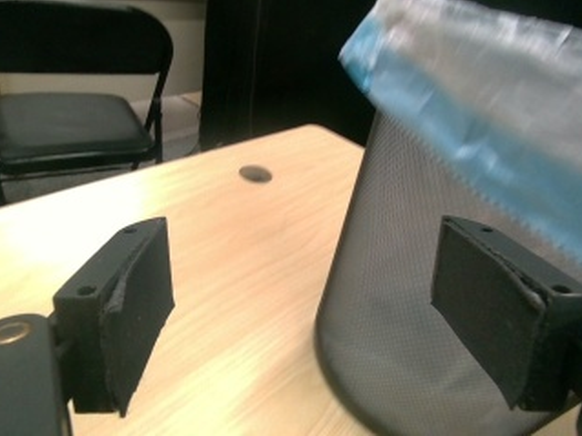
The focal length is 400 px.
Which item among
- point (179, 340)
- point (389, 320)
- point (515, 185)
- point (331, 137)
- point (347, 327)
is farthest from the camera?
point (331, 137)

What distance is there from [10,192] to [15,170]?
0.626 meters

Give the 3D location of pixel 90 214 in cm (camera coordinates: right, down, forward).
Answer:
(-22.4, -0.4, 42.6)

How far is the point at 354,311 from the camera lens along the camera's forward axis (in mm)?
284

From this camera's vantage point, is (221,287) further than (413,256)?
Yes

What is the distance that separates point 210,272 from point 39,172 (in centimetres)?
79.3

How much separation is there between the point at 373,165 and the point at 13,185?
162.6 cm

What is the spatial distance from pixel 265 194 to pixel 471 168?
39.0 cm

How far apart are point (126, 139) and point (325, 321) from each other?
0.930 meters

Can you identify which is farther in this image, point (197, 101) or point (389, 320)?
point (197, 101)

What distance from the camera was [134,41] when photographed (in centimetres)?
89.3

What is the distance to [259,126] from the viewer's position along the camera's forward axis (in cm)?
190.2

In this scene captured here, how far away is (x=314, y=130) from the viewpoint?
75.5 cm

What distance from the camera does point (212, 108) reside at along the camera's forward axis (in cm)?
167.1

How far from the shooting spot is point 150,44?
92.1 cm

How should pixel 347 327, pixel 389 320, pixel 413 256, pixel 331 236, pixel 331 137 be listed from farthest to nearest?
1. pixel 331 137
2. pixel 331 236
3. pixel 347 327
4. pixel 389 320
5. pixel 413 256

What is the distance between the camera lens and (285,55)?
168.3 centimetres

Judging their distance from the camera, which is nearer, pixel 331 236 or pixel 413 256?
pixel 413 256

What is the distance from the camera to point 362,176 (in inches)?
10.71

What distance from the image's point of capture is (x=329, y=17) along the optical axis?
59.67 inches

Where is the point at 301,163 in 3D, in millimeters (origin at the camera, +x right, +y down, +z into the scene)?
(16, -87, 632)

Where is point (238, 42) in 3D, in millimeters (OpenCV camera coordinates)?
(-212, -697, 1560)
